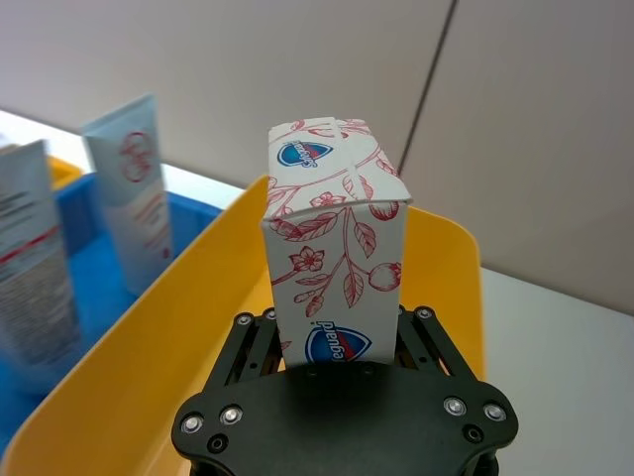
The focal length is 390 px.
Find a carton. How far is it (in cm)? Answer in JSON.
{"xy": [332, 239], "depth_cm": 9.9}
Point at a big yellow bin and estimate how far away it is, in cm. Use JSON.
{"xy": [179, 328], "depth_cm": 26.1}
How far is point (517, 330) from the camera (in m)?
0.406
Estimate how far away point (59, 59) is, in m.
0.514
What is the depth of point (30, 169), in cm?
21.2
